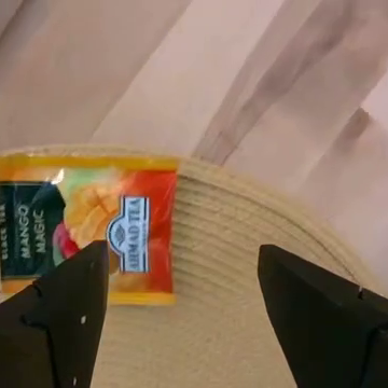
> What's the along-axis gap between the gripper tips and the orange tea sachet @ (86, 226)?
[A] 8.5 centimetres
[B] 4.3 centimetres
B
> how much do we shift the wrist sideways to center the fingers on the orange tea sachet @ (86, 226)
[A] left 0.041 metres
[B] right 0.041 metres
A
